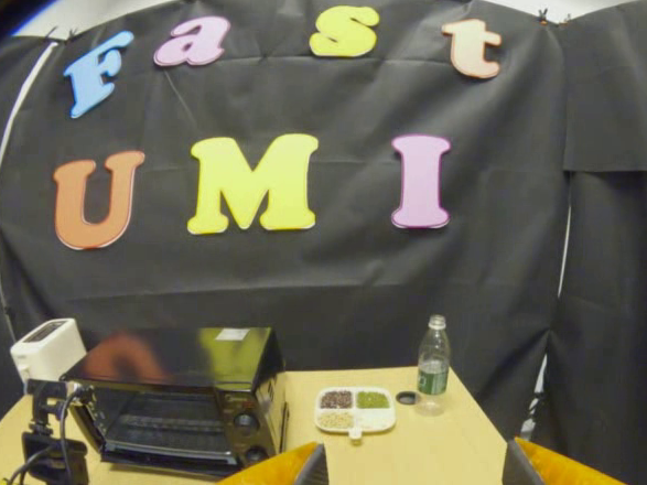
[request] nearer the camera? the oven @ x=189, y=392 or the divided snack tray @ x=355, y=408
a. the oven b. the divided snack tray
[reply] a.
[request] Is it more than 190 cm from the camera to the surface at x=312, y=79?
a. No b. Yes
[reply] a.
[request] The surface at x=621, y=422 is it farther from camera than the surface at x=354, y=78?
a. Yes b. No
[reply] b.
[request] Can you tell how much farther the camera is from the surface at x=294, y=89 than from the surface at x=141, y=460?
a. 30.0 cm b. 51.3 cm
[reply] b.
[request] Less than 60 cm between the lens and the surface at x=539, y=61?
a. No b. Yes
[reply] a.
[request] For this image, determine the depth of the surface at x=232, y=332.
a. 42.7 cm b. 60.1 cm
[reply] b.
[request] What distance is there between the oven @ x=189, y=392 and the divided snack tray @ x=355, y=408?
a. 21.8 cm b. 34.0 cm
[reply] b.
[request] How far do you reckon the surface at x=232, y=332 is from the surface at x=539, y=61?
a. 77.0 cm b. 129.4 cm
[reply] b.
